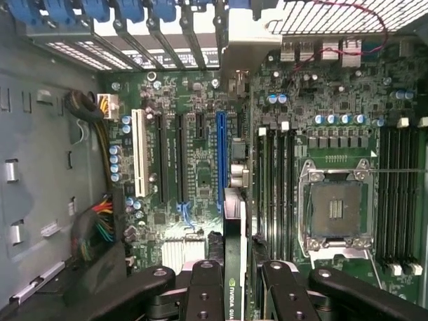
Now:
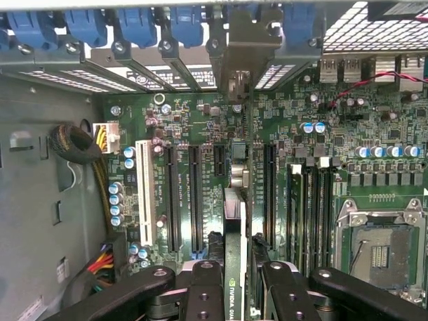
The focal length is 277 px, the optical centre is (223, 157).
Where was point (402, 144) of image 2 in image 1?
[351, 113]
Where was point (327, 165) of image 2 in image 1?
[287, 128]
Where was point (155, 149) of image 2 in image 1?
[147, 117]
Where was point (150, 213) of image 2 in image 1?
[143, 170]
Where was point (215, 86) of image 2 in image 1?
[197, 65]
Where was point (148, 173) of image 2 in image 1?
[142, 136]
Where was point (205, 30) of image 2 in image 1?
[177, 10]
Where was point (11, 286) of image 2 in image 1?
[37, 203]
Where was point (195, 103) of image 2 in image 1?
[181, 80]
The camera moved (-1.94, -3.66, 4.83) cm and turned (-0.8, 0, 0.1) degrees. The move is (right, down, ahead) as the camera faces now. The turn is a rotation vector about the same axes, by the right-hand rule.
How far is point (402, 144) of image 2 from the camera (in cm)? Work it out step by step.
In image 1: (351, 113)
Lens distortion: small
Without the rotation = (351, 113) rotated by (0.8, 0, -0.1) degrees = (351, 109)
Shift in x = 351 - 402 = -51 px
Pixels from centre = 351 - 223 = 128 px
Depth = (focal length * move right - pixels from centre * move ahead) / shift = (277 * (-1.94) - 128 * 4.83) / (-51) = (-537.38 - 618.24) / (-51) = -1155.62 / (-51) = 22.7 cm
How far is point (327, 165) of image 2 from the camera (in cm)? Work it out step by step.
In image 1: (287, 128)
Lens distortion: small
Without the rotation = (287, 128) rotated by (0.8, 0, -0.1) degrees = (287, 124)
Shift in y = 124 - 165 = -41 px
Pixels from centre = 124 - 157 = -33 px
Depth = (focal length * move down - pixels from centre * move ahead) / shift = (277 * (-3.66) - (-33) * 4.83) / (-41) = (-1013.82 - (-159.39)) / (-41) = -854.43 / (-41) = 20.8 cm
